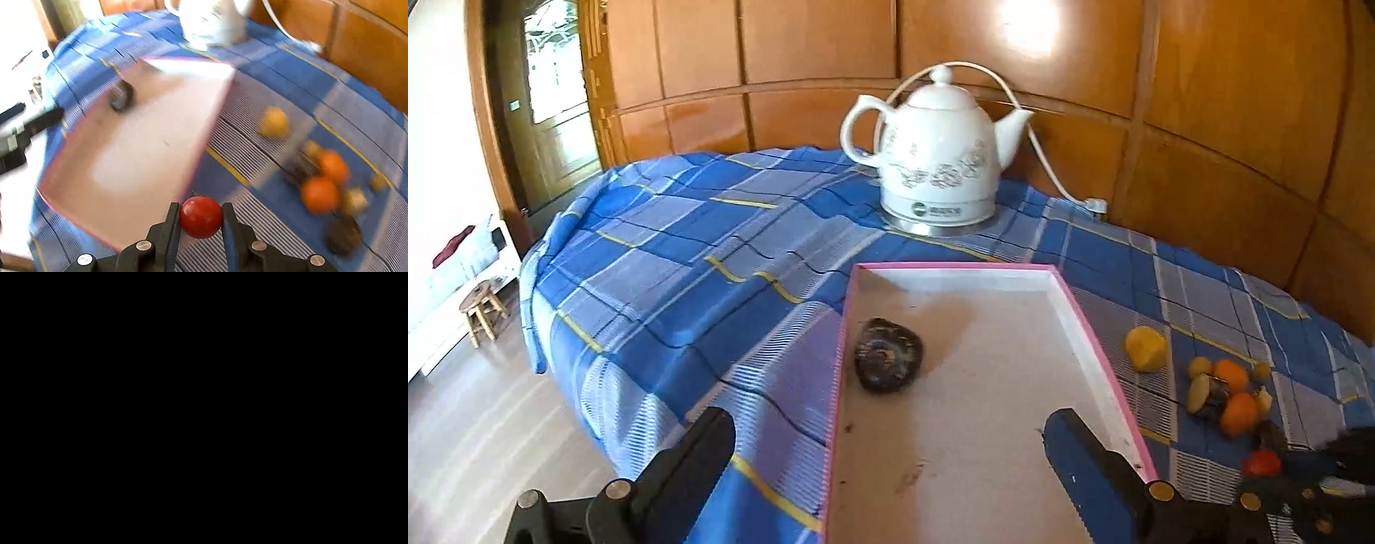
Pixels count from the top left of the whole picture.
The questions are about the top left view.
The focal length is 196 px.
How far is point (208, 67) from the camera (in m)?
0.31
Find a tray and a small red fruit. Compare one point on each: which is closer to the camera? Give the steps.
Tray: at (162, 130), depth ~ 26.2 cm
Small red fruit: at (201, 217), depth ~ 10.6 cm
Compare the depths: 10.6 < 26.2
Answer: small red fruit
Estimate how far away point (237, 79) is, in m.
0.31
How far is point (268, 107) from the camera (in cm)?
27.5
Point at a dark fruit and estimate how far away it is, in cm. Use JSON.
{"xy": [343, 235], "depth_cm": 14.7}
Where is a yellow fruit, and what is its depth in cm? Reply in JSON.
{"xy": [274, 122], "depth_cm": 22.8}
